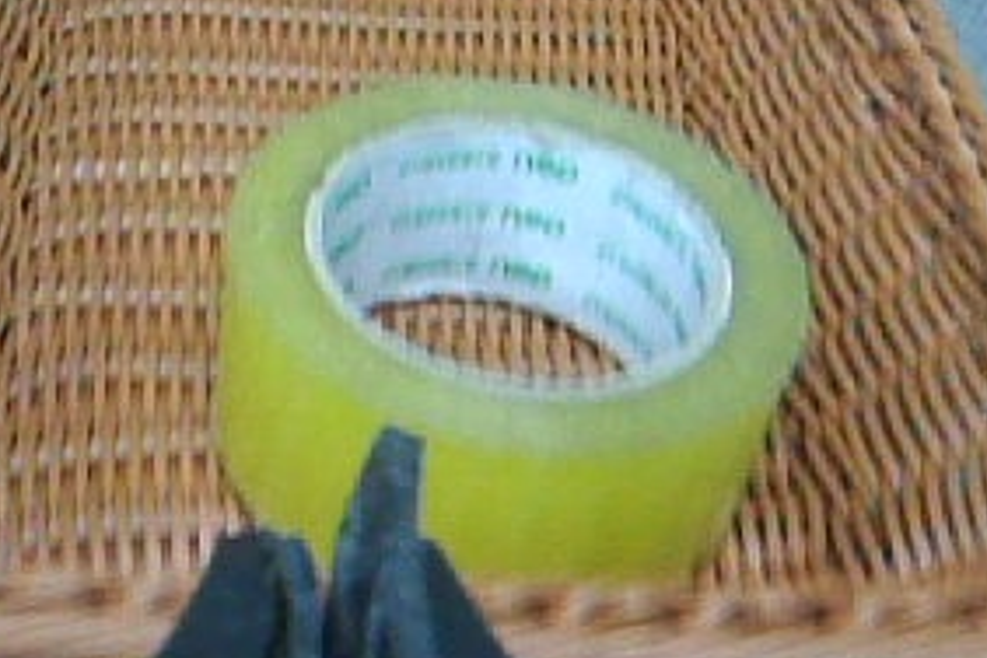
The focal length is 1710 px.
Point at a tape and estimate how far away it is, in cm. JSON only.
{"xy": [558, 204], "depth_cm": 35.7}
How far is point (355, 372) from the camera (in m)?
0.291
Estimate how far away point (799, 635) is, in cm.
26.6
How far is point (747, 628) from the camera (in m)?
0.265
